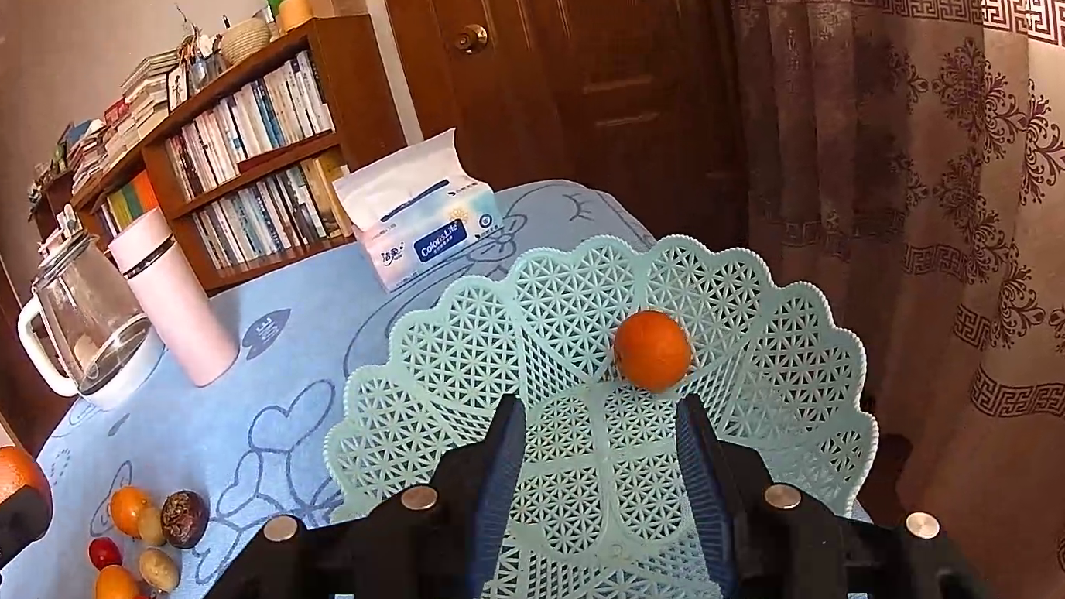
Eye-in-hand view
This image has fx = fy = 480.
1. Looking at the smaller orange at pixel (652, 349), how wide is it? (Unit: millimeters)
around 37 mm
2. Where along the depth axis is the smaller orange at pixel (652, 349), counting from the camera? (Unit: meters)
around 0.218 m
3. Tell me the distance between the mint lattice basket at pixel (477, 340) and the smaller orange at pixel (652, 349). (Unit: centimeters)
around 8.9 cm
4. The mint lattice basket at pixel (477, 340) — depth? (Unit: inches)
around 9.4 in
